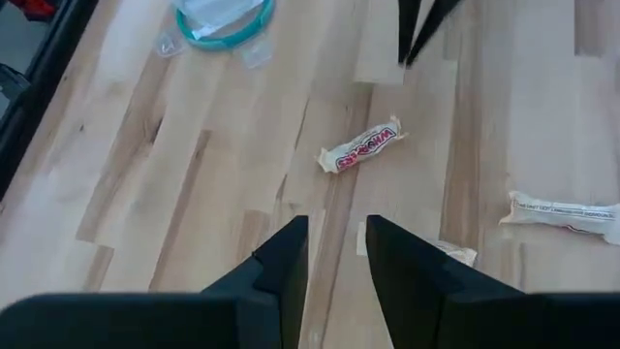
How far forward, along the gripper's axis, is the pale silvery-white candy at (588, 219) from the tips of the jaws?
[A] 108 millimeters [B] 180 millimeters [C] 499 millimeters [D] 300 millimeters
A
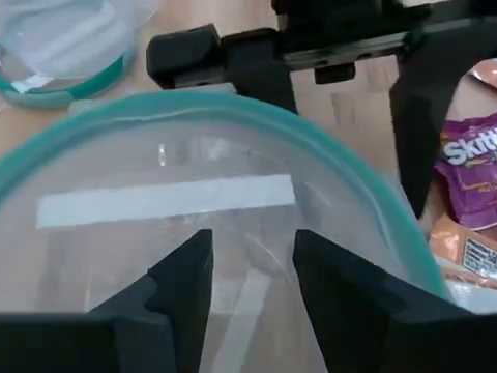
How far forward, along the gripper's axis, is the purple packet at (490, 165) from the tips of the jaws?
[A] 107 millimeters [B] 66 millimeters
A
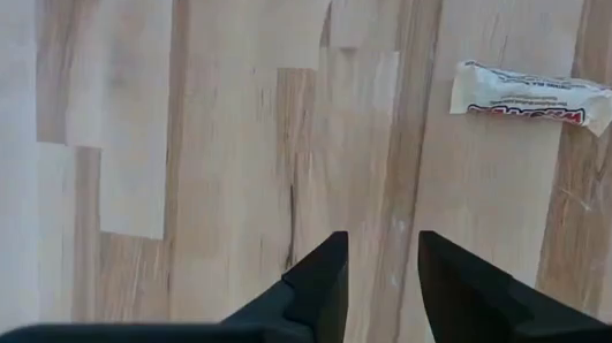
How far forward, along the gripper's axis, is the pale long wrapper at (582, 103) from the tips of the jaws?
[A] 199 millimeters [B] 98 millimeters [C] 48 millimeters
B
